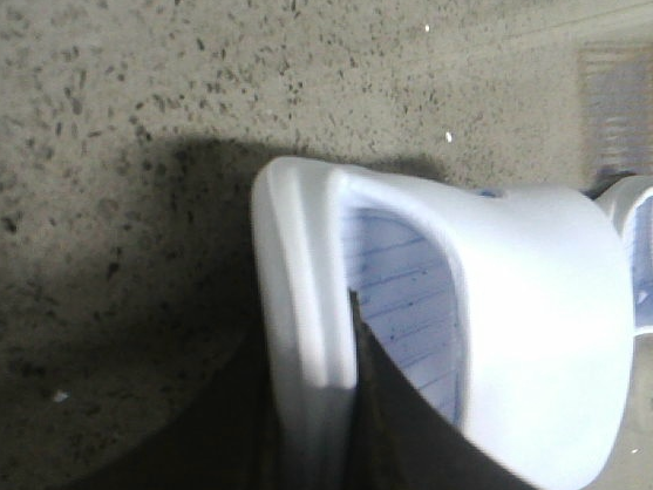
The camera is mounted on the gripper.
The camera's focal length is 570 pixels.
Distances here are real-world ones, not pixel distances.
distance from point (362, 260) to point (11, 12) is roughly 10.3 centimetres
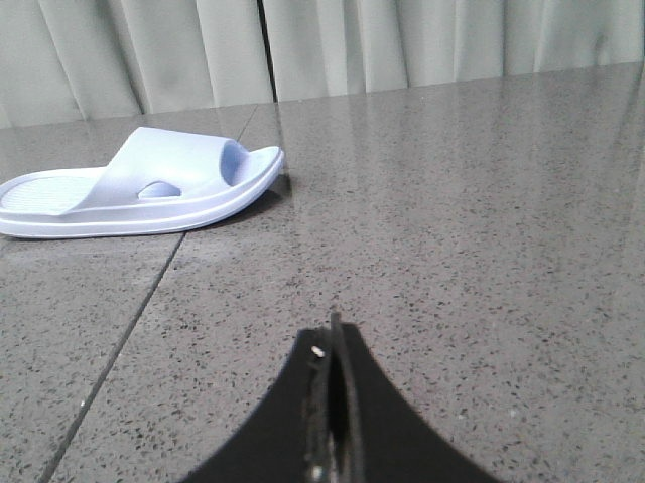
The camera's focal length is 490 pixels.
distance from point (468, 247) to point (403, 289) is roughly 6.0 centimetres
